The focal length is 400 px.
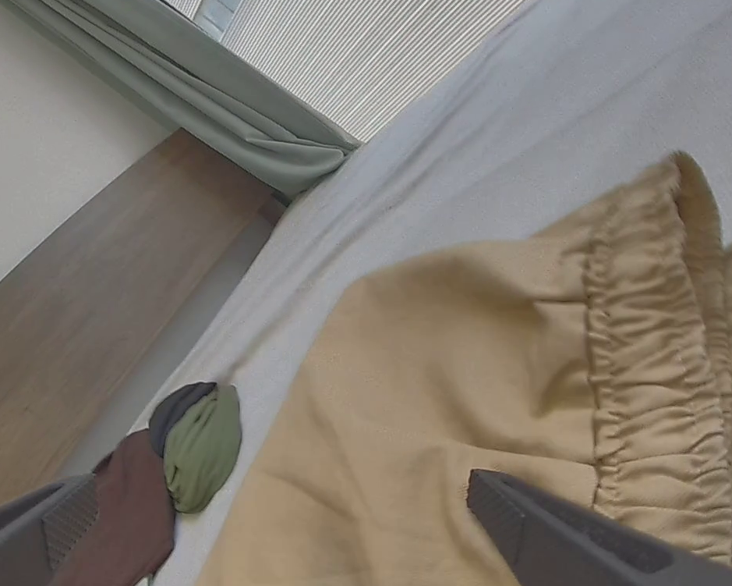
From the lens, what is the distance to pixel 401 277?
0.226m

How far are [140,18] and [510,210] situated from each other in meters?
1.232

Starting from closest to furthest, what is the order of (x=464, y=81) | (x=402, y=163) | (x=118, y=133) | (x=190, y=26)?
(x=402, y=163), (x=464, y=81), (x=190, y=26), (x=118, y=133)

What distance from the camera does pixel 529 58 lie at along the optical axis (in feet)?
1.583

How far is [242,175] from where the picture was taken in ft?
4.219

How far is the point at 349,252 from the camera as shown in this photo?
1.653 feet

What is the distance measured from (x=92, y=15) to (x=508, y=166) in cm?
135.3

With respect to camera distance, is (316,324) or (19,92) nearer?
(316,324)

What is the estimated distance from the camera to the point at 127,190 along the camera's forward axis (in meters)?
1.010

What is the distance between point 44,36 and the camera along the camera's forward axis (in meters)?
0.997

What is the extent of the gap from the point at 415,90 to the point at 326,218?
57.1 centimetres

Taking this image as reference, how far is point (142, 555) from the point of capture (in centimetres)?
30.3

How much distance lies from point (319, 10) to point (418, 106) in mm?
430

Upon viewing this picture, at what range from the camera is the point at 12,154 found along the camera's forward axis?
0.831 meters

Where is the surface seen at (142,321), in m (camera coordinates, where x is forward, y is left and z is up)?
(0.911, 0.556, -0.077)

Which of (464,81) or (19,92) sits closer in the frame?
(464,81)

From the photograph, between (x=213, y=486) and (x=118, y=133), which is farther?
(x=118, y=133)

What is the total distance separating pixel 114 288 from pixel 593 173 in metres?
1.018

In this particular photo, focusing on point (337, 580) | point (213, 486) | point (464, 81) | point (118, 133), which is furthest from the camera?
point (118, 133)

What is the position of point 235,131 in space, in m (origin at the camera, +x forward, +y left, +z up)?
(1.109, 0.377, 0.485)

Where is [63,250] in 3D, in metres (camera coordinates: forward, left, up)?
(0.837, 0.760, 0.104)

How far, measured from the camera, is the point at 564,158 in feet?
0.887

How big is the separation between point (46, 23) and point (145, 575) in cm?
158.1
